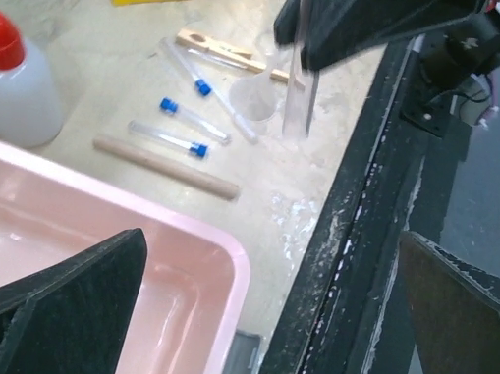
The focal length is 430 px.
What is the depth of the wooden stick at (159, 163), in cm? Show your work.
Real size ≈ 15.3 cm
Edge pixels: (95, 139), (237, 194)
Size in the image = √((237 − 95)² + (194 − 139)²) = 152 px
Depth = focal length × real size / size in the image = 430 × 15.3 / 152 = 43.3 cm
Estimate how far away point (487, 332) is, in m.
0.081
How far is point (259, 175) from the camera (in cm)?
47.7
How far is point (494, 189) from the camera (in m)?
0.585
